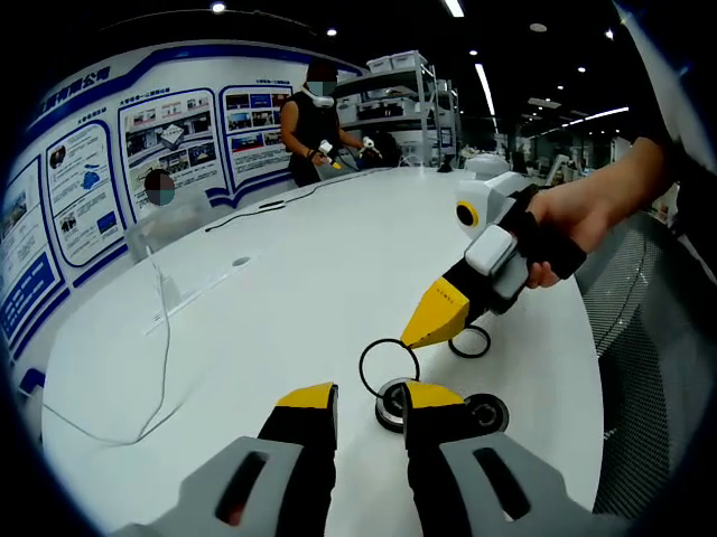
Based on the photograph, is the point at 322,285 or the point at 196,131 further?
the point at 196,131

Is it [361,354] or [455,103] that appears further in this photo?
[455,103]

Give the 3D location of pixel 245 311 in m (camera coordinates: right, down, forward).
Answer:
(-0.168, 0.052, 0.300)

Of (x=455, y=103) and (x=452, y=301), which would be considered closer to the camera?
(x=452, y=301)

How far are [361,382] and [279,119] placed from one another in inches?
111.33

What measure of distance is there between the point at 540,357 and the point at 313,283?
0.310 metres

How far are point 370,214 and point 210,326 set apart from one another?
47.8 cm

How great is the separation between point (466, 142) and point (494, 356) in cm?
642.0

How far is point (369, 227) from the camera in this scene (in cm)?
52.9

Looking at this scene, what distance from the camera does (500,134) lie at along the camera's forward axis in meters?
4.649

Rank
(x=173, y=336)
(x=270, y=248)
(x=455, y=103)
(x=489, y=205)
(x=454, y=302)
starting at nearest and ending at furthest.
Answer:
(x=454, y=302), (x=489, y=205), (x=173, y=336), (x=270, y=248), (x=455, y=103)

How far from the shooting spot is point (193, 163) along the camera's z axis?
4.920 feet

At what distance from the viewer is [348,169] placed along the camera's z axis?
1.603 m

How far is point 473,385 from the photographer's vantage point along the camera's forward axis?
17.3cm

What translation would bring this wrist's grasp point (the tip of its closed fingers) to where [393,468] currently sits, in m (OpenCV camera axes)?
(0.016, 0.077, 0.008)

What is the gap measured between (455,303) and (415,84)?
303.1cm

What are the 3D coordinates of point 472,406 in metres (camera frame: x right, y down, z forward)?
(0.077, 0.096, 0.139)

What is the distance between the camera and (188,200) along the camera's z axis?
798 millimetres

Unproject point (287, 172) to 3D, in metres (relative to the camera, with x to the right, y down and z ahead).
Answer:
(-0.910, -1.186, 2.478)

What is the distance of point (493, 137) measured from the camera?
15.493 feet

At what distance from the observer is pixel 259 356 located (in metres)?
0.228

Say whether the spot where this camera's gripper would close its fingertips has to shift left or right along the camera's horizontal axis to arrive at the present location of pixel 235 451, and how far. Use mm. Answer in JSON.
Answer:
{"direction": "left", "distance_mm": 40}

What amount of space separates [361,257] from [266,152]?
2409mm

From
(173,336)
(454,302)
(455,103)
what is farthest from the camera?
(455,103)

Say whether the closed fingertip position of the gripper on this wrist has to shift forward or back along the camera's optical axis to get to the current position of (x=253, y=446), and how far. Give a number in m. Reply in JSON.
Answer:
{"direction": "back", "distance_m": 0.066}

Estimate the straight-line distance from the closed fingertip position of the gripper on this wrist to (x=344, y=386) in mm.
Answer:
89

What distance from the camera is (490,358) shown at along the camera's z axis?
194mm
